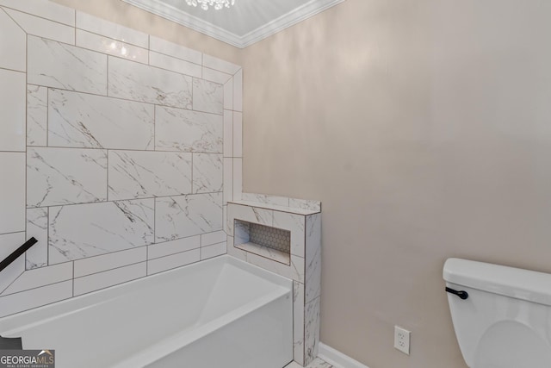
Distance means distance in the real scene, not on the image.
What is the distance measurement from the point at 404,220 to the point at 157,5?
212cm

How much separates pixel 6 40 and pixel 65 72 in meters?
0.25

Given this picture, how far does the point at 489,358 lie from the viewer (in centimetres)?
109

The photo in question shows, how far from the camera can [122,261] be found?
175cm

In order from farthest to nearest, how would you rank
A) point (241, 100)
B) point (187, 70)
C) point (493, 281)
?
point (241, 100) → point (187, 70) → point (493, 281)

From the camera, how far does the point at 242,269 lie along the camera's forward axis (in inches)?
84.4

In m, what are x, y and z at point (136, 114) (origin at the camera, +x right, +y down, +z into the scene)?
(-0.93, -0.47, 1.79)

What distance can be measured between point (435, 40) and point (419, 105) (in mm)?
318

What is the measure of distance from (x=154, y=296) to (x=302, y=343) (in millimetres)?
1058

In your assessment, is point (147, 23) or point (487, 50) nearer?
point (487, 50)

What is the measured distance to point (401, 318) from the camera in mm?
1489

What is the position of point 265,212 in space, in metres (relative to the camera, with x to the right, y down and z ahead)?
(-0.07, 0.21, 2.00)

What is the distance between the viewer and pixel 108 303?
165cm

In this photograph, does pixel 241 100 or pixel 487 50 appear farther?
pixel 241 100

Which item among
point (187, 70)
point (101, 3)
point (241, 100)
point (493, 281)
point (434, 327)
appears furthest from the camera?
point (241, 100)

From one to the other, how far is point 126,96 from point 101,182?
1.91 ft

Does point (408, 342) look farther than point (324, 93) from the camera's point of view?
No

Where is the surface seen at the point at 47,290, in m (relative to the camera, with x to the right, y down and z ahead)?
(-1.26, 0.59, 1.48)

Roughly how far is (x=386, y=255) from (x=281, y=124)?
3.86ft

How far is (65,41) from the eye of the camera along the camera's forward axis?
150cm

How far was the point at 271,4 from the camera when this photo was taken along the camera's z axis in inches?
72.2

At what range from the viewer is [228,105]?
2.31 metres

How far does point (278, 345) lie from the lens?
1.72 meters
